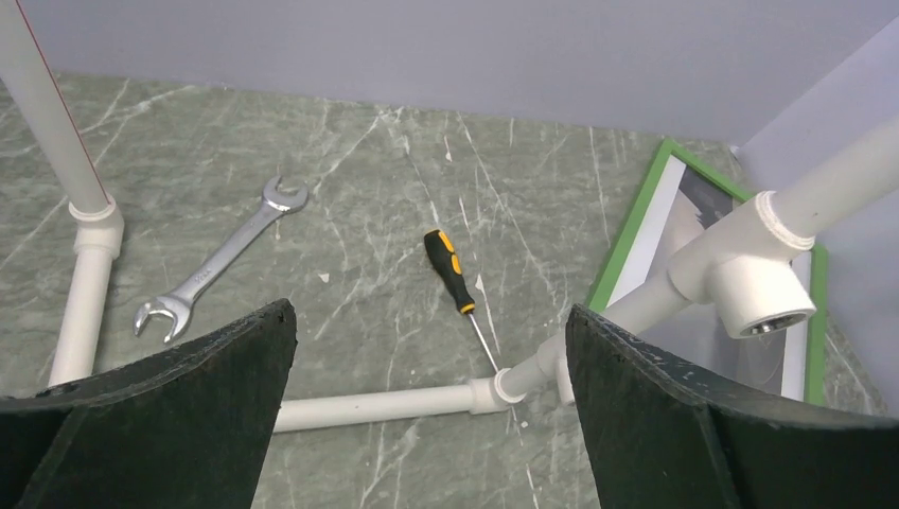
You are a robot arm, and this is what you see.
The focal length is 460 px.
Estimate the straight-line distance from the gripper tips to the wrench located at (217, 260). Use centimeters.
37.8cm
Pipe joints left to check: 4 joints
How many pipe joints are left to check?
There are 4 joints left to check.
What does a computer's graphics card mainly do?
Renders images for display
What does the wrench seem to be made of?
Shiny metal
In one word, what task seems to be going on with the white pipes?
Assembly
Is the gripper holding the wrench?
No, it isn't.
